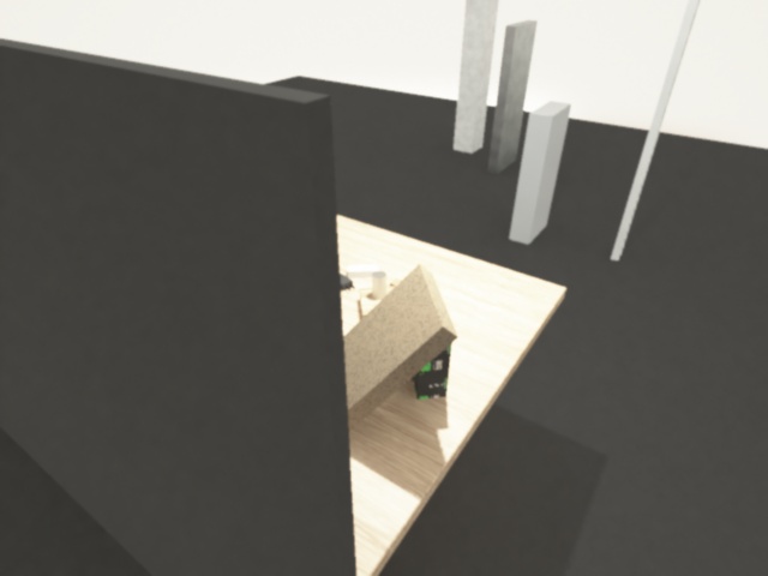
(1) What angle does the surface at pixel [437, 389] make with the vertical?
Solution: 0°.
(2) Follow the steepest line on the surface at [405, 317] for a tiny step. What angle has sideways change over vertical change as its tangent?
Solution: 43°.
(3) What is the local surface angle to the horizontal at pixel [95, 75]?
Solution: 90°.
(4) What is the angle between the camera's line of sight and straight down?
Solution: 56°.
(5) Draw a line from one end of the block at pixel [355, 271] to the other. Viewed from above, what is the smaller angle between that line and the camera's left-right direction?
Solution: 2°.
